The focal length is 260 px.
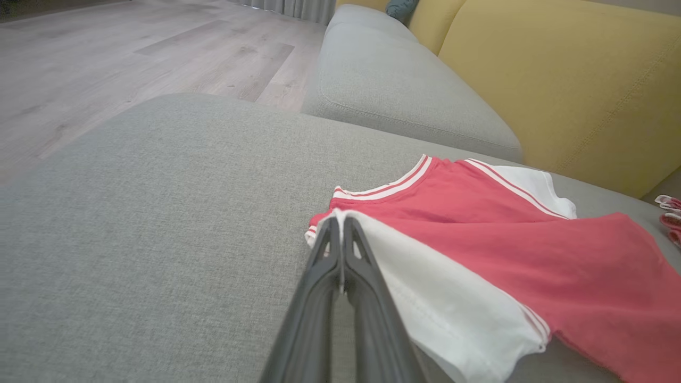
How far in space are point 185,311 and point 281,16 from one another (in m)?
3.655

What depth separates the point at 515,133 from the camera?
740 mm

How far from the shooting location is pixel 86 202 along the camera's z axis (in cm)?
20.3

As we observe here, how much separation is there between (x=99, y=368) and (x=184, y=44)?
6.549ft

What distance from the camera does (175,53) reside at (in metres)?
1.435

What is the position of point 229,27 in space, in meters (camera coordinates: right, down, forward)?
(-0.929, -1.463, 2.112)

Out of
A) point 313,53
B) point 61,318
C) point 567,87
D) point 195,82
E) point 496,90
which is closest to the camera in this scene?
point 61,318

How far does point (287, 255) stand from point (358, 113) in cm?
44.4

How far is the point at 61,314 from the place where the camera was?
5.68 inches

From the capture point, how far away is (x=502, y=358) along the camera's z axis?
0.408 ft

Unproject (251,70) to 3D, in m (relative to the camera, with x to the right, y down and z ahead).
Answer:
(-0.525, -0.780, 1.511)

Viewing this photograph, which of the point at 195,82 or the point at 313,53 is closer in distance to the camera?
the point at 195,82

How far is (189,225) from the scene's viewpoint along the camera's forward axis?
0.667ft

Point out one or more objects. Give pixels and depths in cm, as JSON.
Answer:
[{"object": "grey cushion", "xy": [159, 213], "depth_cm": 20.6}, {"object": "wooden floor", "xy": [106, 53], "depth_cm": 125.1}, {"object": "yellow backrest", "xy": [558, 80], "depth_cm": 63.2}, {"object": "garment", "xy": [505, 250], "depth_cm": 21.3}]

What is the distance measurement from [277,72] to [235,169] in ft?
5.118

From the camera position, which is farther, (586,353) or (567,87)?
(567,87)

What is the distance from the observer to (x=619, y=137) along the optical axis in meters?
0.528

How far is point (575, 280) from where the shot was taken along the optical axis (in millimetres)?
209
